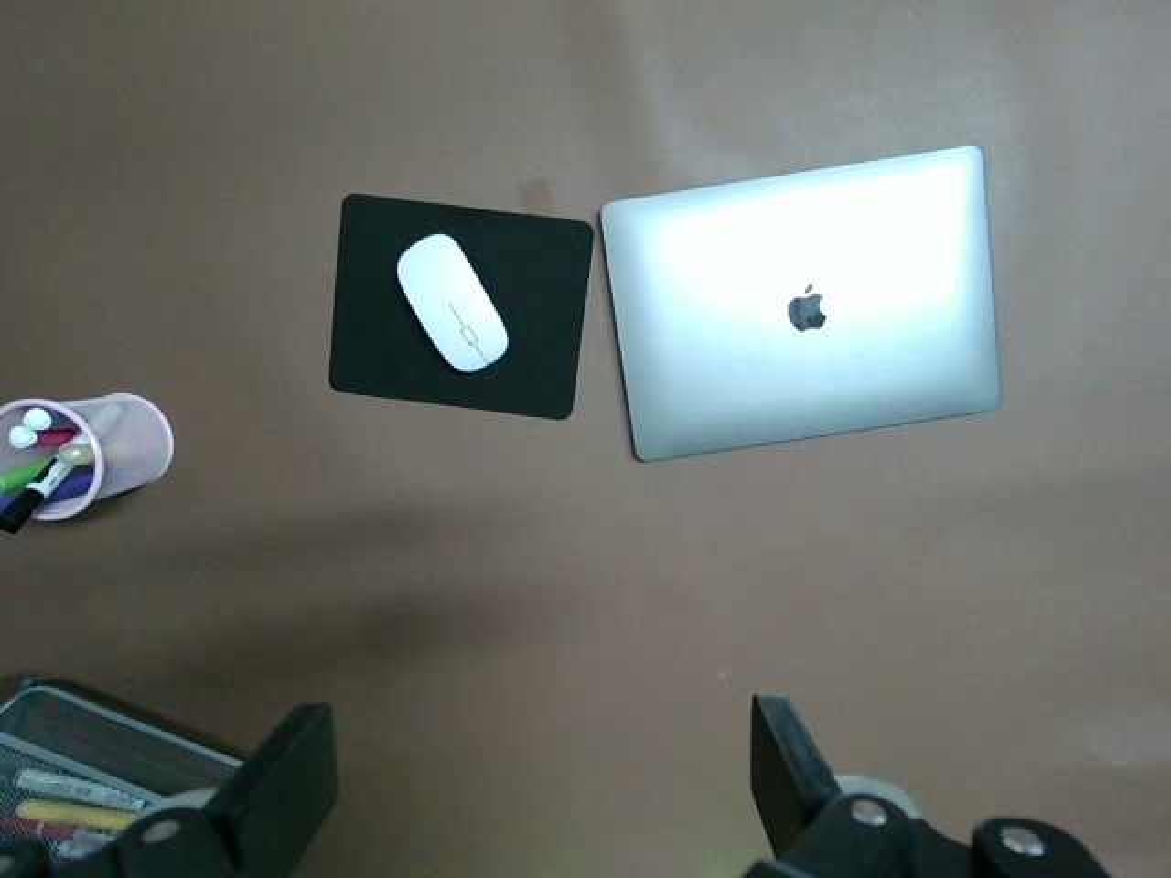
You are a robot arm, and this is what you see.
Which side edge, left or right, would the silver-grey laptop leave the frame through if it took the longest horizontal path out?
left

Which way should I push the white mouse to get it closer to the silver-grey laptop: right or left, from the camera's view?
right

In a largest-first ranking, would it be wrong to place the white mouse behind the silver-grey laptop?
no

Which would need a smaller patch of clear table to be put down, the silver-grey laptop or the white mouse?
the white mouse

